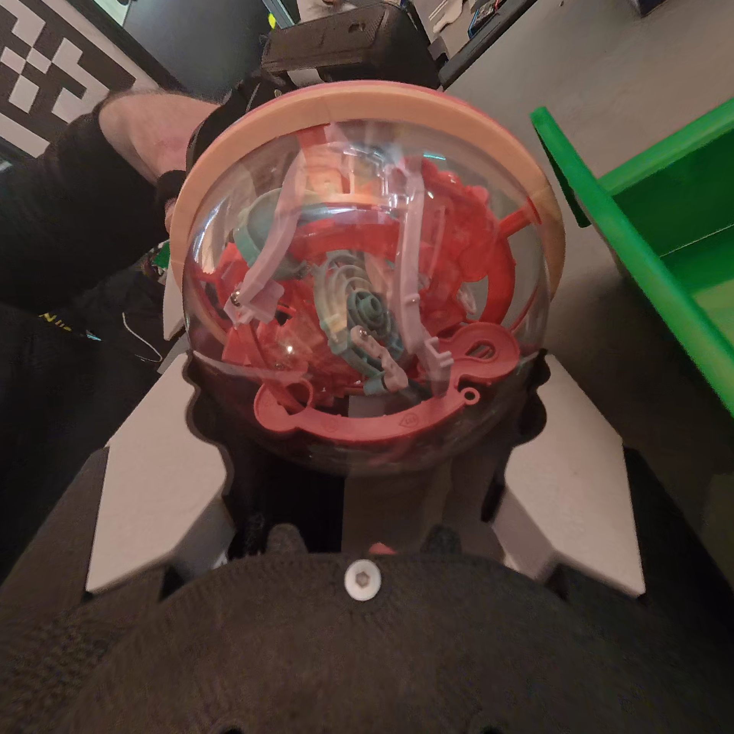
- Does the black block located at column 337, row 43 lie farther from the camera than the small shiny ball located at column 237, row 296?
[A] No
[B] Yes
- [B]
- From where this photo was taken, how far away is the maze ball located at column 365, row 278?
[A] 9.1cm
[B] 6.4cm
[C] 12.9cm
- [A]
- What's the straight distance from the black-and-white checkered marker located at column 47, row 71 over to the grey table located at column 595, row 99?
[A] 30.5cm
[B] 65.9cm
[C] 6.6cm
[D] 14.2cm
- [B]
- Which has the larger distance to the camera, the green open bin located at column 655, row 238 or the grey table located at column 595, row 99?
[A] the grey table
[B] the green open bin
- [A]
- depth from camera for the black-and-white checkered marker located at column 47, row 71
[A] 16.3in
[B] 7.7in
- [A]
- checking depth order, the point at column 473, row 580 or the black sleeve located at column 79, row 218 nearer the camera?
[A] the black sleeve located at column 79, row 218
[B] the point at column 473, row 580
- [B]
